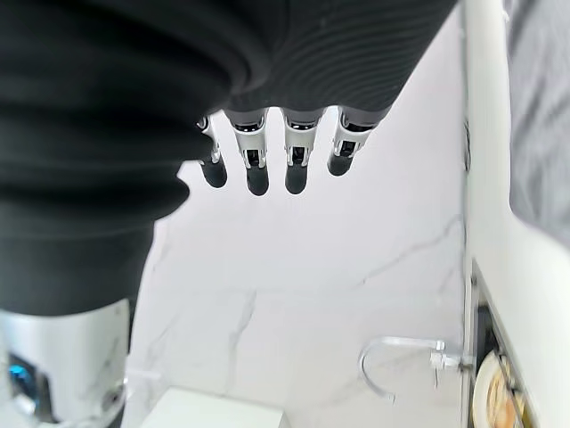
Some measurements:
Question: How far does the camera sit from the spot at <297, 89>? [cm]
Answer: Roughly 8.1 cm.

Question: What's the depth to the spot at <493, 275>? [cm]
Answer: I'd say 44.4 cm.

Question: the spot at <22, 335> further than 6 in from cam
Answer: No.

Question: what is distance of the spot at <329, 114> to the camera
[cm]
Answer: It's roughly 68.3 cm from the lens.

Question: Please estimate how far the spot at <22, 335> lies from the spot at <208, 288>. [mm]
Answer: Around 958 mm.

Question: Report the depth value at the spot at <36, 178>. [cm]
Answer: I'd say 5.3 cm.

